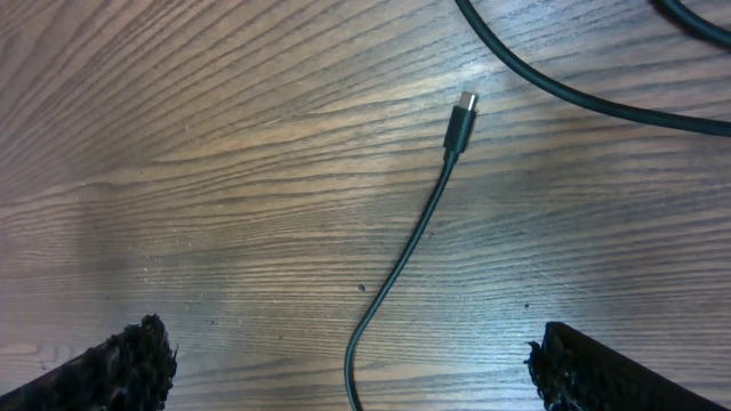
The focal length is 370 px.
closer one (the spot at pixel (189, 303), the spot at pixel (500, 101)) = the spot at pixel (500, 101)
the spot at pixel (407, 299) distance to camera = 22 cm
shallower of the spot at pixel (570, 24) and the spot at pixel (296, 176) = the spot at pixel (570, 24)
